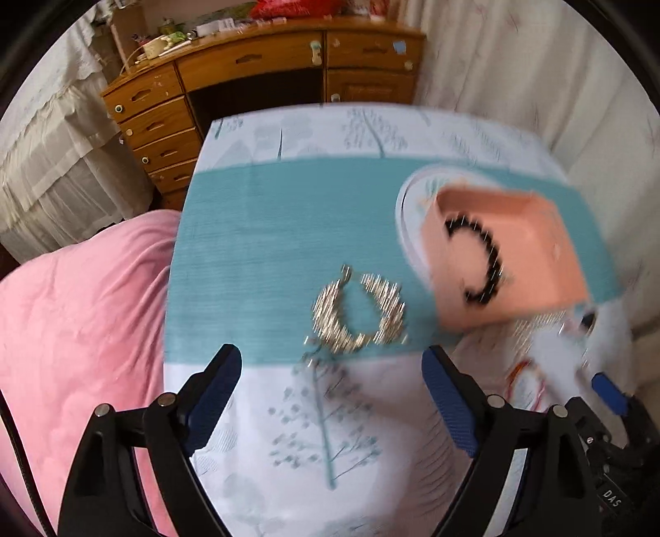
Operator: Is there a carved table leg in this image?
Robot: No
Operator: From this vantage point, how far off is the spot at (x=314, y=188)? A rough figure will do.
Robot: 26 cm
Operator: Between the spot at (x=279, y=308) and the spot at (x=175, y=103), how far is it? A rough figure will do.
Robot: 93 cm
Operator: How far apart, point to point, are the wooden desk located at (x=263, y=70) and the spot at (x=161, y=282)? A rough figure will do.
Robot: 74 cm
